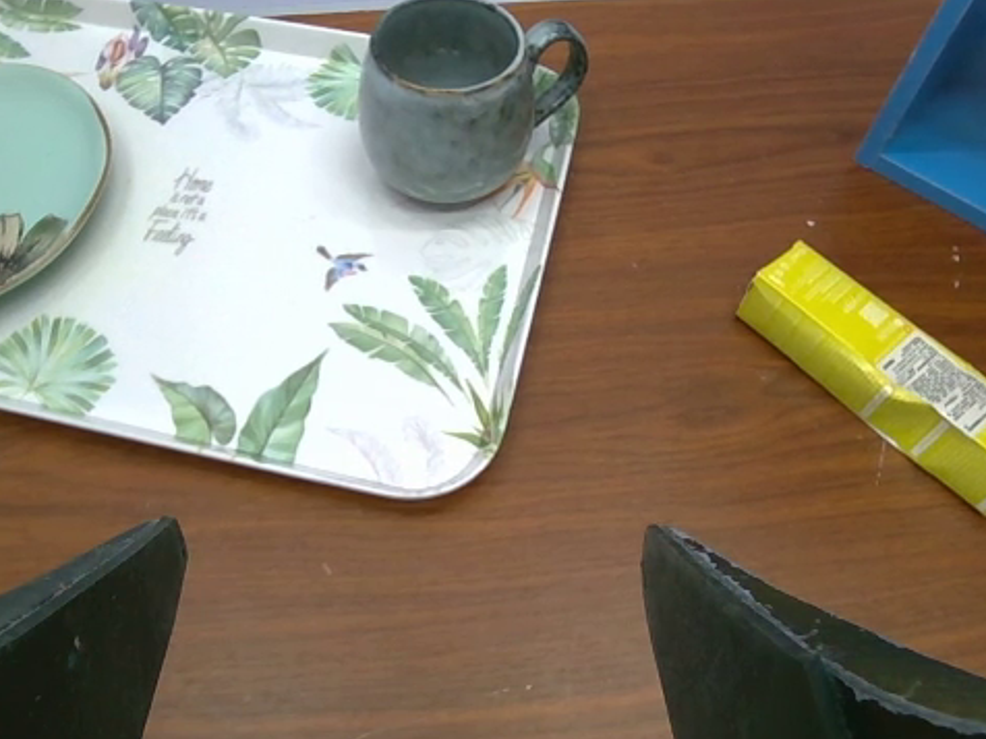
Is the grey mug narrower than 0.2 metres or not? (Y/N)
Y

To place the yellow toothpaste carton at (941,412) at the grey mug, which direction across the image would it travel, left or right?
left

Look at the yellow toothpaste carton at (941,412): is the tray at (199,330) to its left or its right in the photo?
left

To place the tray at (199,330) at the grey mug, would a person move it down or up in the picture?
up

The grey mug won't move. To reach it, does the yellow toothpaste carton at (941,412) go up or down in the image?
up

